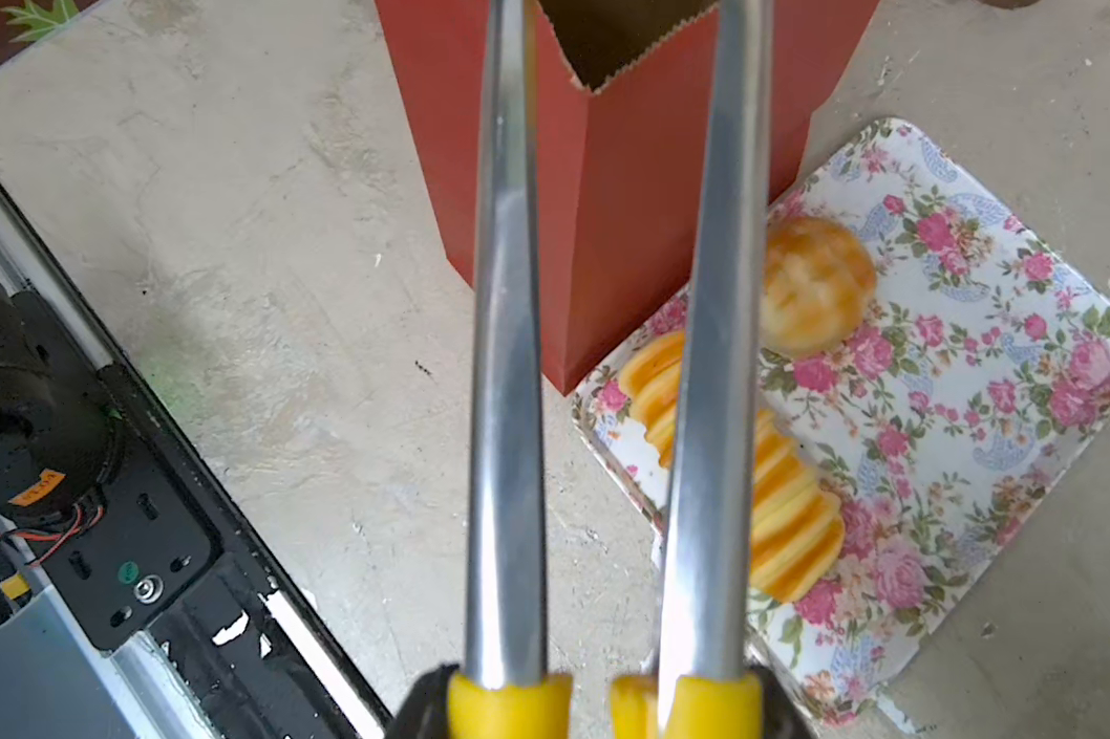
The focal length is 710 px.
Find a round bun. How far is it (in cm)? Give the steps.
Location: (818, 284)
Opposite edges: (813, 353), (824, 219)
Size in pixels = √((824 − 813)² + (353 − 219)²) = 134 px
Physical size ≈ 7.2 cm
Depth = focal length × physical size ÷ size in pixels = 710 × 7.2 ÷ 134 = 38.1 cm
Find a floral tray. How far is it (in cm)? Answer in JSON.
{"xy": [944, 415], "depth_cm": 41.5}
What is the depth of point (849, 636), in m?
0.38
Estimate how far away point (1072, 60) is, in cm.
51.2
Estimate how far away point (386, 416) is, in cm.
41.0
